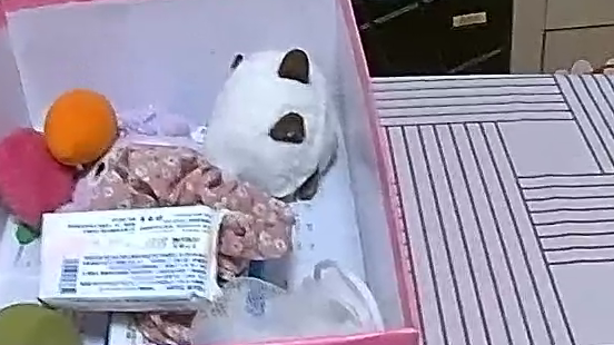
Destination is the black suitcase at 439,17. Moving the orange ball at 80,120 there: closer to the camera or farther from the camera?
Farther.
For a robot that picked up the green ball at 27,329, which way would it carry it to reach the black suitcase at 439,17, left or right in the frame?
Right.
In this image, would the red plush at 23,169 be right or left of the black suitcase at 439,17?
Left.
